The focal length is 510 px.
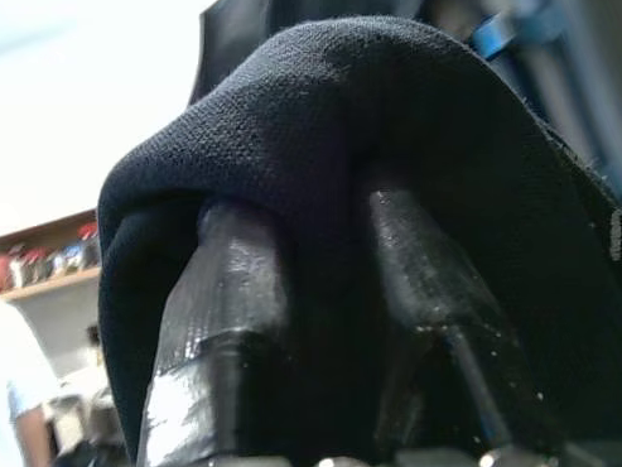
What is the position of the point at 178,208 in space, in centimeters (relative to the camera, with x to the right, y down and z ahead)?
(-2.1, -0.4, 8.1)

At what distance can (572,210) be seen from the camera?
0.333 ft

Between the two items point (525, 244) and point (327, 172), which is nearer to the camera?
point (327, 172)

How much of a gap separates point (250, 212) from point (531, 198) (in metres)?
0.059

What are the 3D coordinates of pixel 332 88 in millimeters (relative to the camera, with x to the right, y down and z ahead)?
(3, -22, 76)

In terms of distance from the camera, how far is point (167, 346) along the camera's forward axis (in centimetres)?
6.0

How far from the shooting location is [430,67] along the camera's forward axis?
0.091 meters

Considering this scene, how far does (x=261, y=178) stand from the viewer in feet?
0.226

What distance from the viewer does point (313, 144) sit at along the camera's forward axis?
72mm

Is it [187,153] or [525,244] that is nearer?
[187,153]

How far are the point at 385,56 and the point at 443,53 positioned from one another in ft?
0.042

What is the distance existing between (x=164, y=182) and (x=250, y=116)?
0.017m

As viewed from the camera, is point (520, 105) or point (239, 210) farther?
point (520, 105)

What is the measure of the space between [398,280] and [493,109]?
2.02 inches

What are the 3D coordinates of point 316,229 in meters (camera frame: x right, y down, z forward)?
(0.001, -0.001, 0.072)

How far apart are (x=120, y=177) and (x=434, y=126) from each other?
0.187ft

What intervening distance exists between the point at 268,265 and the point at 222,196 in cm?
1.6

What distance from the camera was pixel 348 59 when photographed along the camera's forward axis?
81 millimetres

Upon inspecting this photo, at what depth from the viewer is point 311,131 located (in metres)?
0.072

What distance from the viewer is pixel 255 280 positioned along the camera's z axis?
6.0 cm

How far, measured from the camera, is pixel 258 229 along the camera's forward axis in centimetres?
6.6
